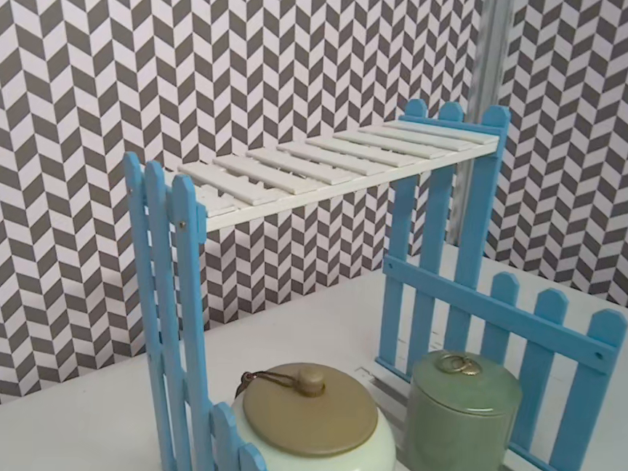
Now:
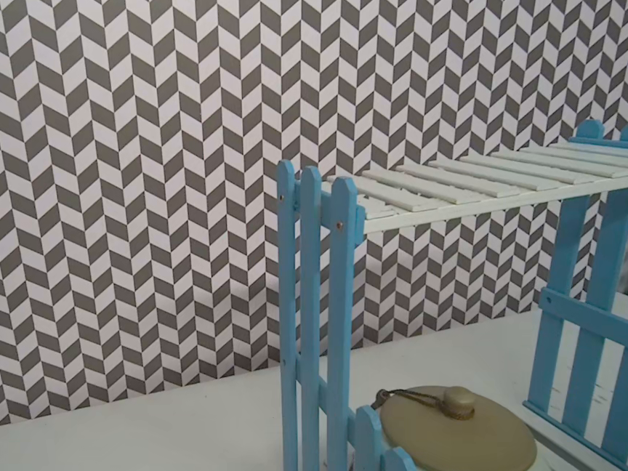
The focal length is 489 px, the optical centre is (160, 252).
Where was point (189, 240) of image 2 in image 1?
[52, 231]
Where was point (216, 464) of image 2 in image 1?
[93, 462]
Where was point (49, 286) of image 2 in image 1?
out of view
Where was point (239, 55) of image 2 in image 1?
[91, 30]
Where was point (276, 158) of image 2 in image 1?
[138, 138]
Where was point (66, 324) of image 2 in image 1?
out of view
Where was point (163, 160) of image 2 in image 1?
[16, 145]
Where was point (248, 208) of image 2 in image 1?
[112, 193]
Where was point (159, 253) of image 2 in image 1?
[20, 247]
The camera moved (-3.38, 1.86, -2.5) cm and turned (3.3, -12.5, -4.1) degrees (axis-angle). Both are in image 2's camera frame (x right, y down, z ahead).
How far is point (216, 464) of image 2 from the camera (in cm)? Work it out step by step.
Same point in image 1: (93, 462)
Lens distortion: small, but non-square pixels can throw off triangulation
Estimated depth ≈ 50.9 cm
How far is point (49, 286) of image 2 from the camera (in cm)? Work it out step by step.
Same point in image 1: out of view, so can't triangulate
Estimated depth ≈ 59.8 cm
